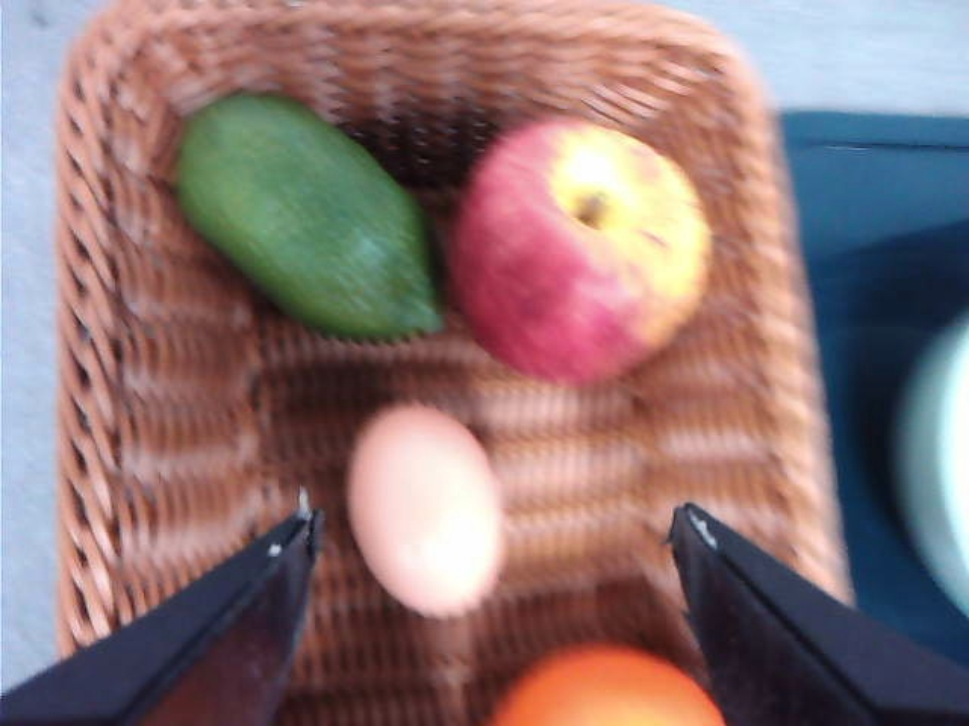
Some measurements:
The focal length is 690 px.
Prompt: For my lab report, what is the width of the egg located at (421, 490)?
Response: Roughly 4.3 centimetres.

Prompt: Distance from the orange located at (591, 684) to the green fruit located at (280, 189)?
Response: Best guess: 15.4 centimetres.

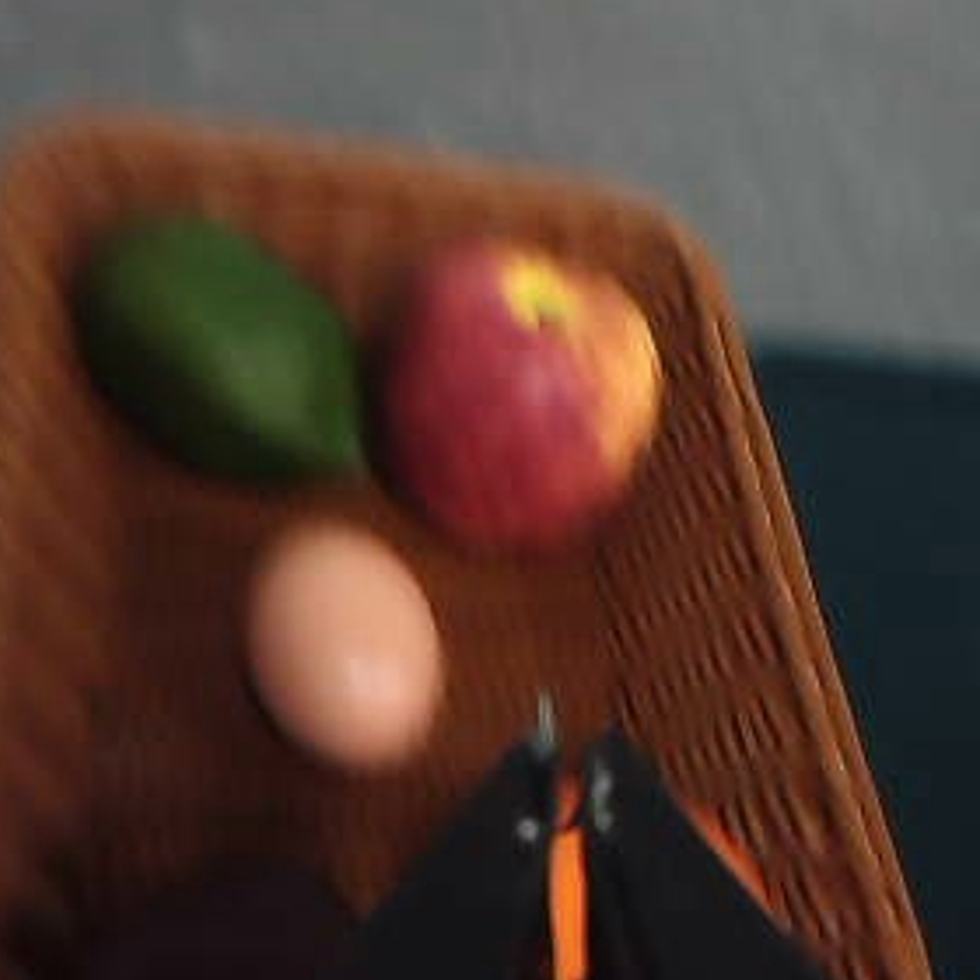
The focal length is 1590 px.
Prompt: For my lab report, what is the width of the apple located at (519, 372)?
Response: Roughly 6.9 centimetres.

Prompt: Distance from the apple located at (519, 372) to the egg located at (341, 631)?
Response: Best guess: 7.6 centimetres.

